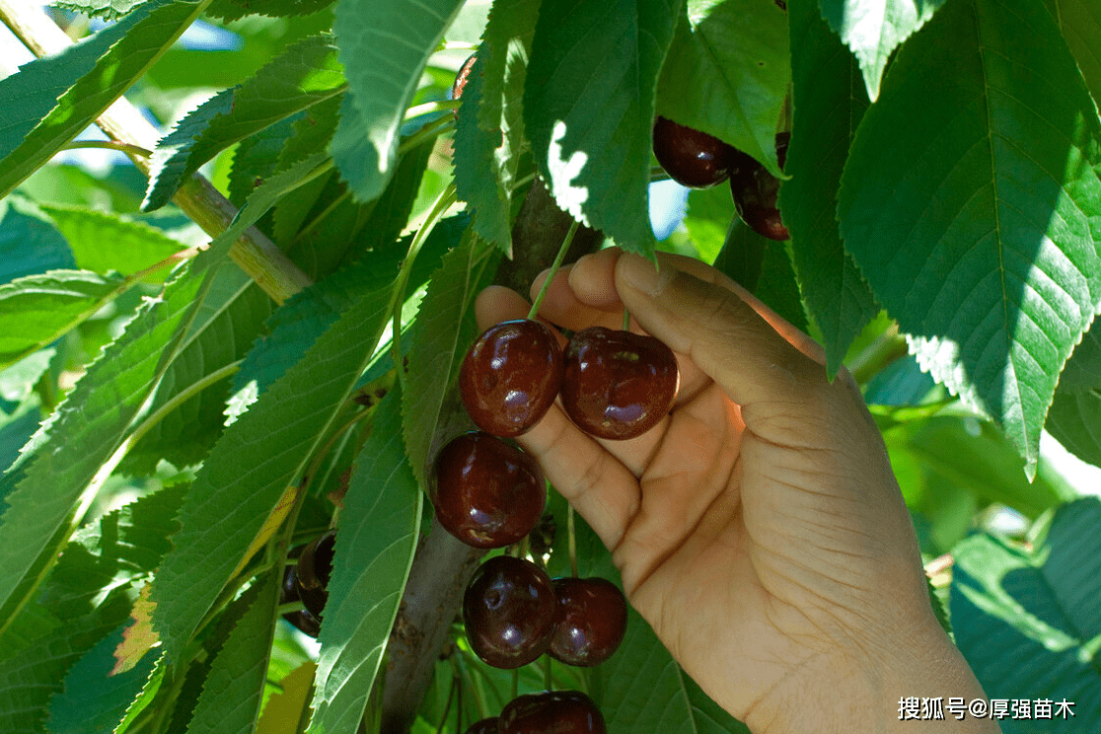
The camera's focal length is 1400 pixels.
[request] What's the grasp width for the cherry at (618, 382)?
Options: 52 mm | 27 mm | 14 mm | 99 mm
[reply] 27 mm
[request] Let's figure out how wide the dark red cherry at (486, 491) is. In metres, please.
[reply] 0.026 m
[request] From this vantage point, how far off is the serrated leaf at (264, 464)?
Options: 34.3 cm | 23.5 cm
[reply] 34.3 cm
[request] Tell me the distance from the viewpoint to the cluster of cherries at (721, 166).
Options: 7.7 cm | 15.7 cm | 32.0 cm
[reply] 32.0 cm
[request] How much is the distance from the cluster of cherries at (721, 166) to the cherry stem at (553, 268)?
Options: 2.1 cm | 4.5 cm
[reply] 4.5 cm
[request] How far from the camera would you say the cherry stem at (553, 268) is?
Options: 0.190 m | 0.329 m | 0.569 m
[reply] 0.329 m
